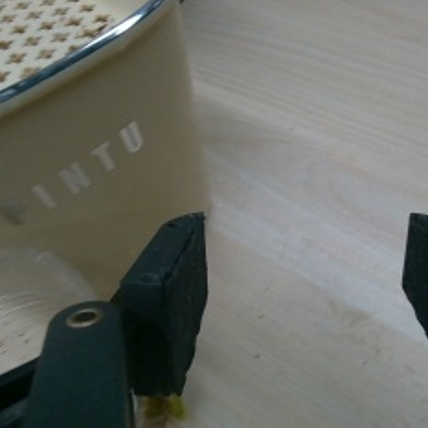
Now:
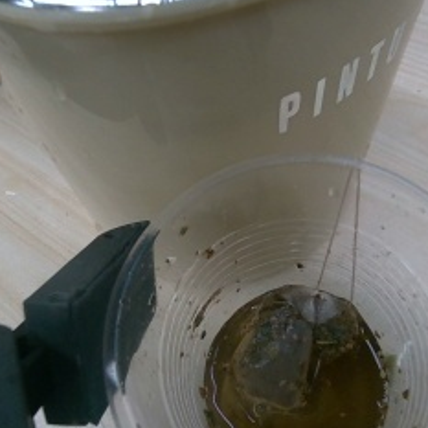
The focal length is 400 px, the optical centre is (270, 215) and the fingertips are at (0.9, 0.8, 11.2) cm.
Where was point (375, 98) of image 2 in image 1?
[141, 176]
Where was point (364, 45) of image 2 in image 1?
[74, 154]
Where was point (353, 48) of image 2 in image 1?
[60, 159]
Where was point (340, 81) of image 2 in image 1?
[65, 181]
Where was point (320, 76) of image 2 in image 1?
[30, 185]
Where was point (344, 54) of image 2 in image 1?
[51, 165]
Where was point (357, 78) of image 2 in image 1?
[88, 174]
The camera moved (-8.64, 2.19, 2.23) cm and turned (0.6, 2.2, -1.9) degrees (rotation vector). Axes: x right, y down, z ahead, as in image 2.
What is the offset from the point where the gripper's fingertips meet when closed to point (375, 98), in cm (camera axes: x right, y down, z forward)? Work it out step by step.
In image 1: (141, 176)
Lens distortion: small
Without the rotation = (141, 176) rotated by (-0.6, -2.2, 1.9) degrees = (125, 175)
Parallax in x = 125 - 375 = -250 px
Pixels from centre = 125 - 270 = -145 px
Depth = (focal length * move right - pixels from centre * move ahead) / parallax = (400 * (-8.64) - (-145) * 2.23) / (-250) = (-3456 - (-323.35)) / (-250) = -3132.65 / (-250) = 12.5 cm
Right of the camera = (x - centre x) * depth / focal length = (375 - 270) * 12.5 / 400 = 3.3 cm
Down from the camera = (y - centre y) * depth / focal length = (98 - 215) * 12.5 / 400 = -3.7 cm
Offset = (right, down, depth) - fingertips = (3.3, -3.7, 12.5) - (0.9, 0.8, 11.2) = (2.4, -4.5, 1.3) cm
Between the fingers? no
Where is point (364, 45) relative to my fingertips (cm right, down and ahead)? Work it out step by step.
In image 1: (74, 154)
Lens distortion: small
Without the rotation = (74, 154) rotated by (-0.6, -2.2, 1.9) degrees = (57, 150)
Parallax in x = 57 - 364 = -307 px
Pixels from centre = 57 - 270 = -213 px
Depth = (focal length * move right - pixels from centre * move ahead) / parallax = (400 * (-8.64) - (-213) * 2.23) / (-307) = (-3456 - (-474.99)) / (-307) = -2981.01 / (-307) = 9.7 cm
Right of the camera = (x - centre x) * depth / focal length = (364 - 270) * 9.7 / 400 = 2.3 cm
Down from the camera = (y - centre y) * depth / focal length = (45 - 215) * 9.7 / 400 = -4.1 cm
Offset = (right, down, depth) - fingertips = (2.3, -4.1, 9.7) - (0.9, 0.8, 11.2) = (1.4, -4.9, -1.5) cm
Between the fingers? no
